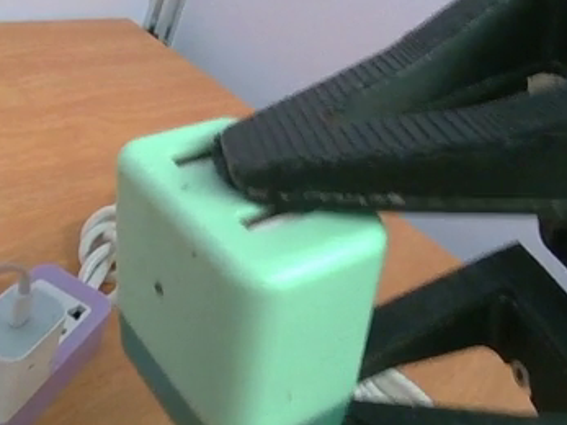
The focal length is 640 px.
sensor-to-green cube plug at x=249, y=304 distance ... 8 cm
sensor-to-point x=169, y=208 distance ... 9 cm
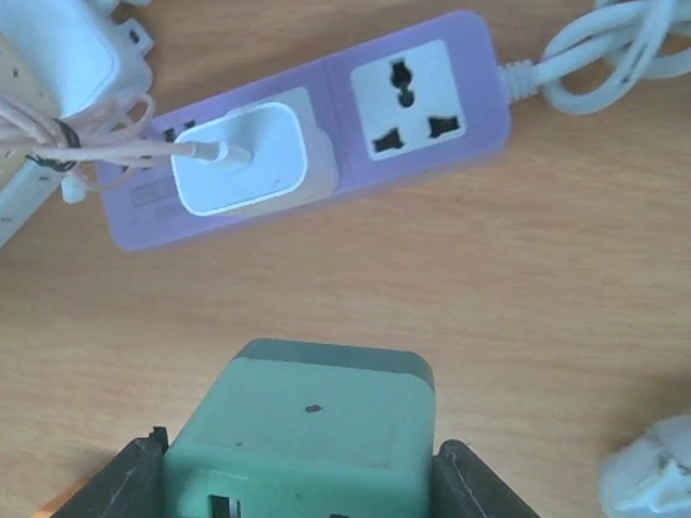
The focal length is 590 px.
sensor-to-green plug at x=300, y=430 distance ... 9 cm
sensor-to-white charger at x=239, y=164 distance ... 17 cm
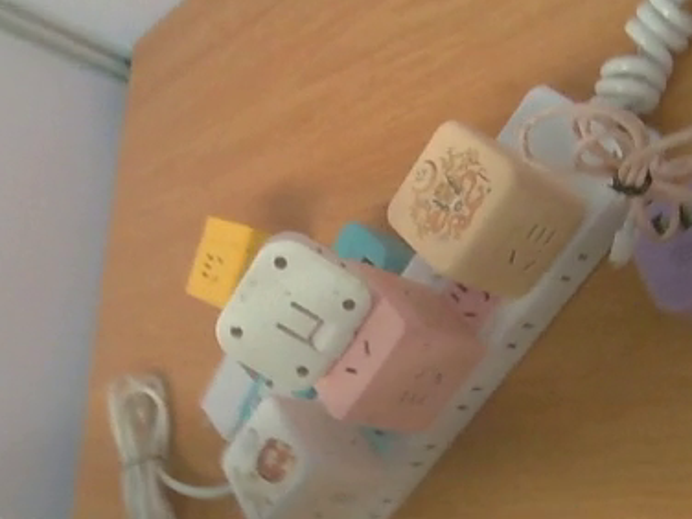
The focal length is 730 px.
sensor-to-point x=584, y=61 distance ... 40 cm
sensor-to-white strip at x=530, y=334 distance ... 36 cm
